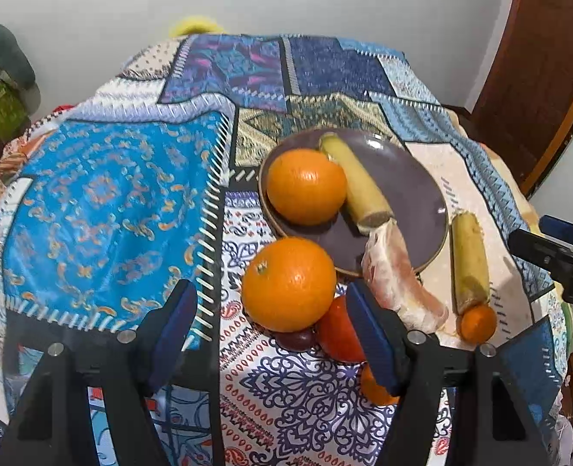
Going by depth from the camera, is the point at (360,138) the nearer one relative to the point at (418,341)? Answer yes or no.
no
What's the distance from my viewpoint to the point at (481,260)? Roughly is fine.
20 centimetres
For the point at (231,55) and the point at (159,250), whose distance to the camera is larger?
the point at (231,55)
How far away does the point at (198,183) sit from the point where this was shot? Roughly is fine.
23 centimetres
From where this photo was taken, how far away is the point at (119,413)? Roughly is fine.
4 centimetres
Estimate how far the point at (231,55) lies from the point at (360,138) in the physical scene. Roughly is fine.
30 centimetres
